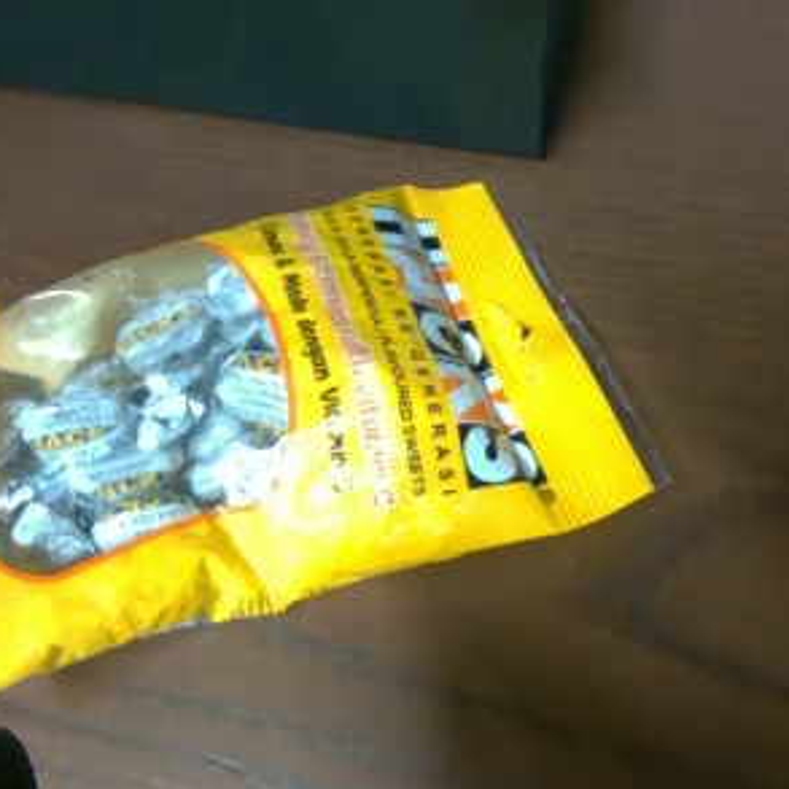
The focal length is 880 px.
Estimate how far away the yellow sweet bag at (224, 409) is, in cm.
20.4
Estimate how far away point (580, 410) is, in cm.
21.3
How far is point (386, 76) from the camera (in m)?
0.237
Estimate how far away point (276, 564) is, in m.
0.192
